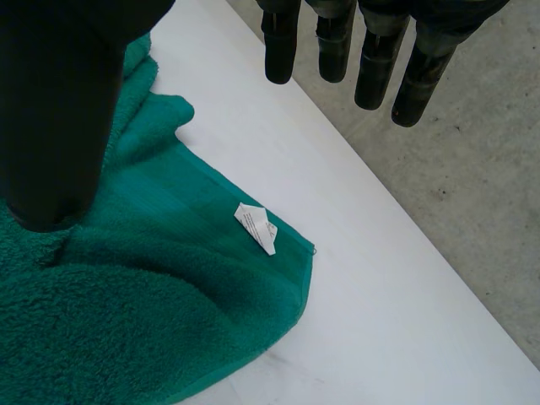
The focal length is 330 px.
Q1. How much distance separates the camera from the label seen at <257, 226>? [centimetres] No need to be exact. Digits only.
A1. 31

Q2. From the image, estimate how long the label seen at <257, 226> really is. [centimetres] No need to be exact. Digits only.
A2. 5

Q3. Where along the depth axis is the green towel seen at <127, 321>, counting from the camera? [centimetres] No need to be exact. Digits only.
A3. 16

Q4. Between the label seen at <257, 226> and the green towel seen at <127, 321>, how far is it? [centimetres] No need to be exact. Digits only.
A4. 17

